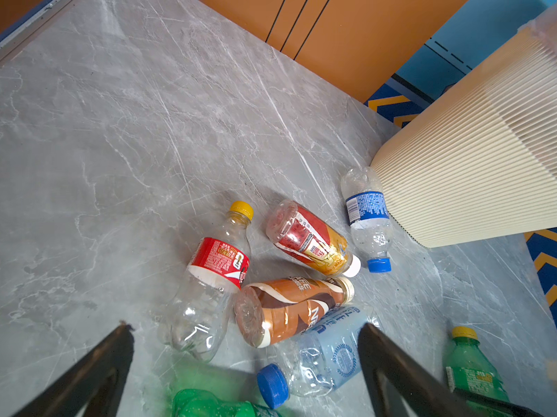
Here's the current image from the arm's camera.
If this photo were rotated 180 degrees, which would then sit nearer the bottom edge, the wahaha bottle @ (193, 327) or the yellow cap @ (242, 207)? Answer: the yellow cap
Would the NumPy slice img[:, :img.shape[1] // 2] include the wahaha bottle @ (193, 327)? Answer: yes
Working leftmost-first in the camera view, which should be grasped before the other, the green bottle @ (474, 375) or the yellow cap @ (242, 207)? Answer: the yellow cap
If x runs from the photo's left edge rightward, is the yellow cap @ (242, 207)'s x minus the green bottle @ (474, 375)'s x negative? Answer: yes
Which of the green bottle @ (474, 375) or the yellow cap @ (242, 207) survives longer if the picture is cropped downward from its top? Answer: the green bottle
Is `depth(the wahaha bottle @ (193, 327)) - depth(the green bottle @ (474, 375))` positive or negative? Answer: negative
